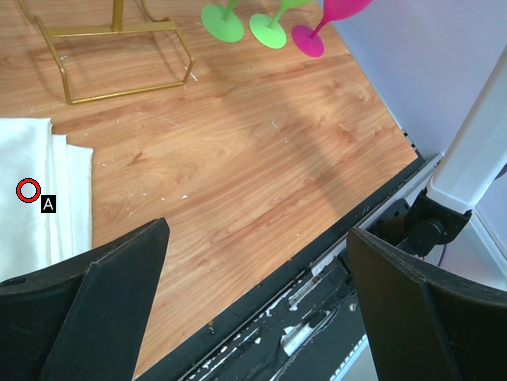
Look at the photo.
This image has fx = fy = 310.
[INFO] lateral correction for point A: 21 cm left
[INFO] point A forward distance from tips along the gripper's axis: 10 cm
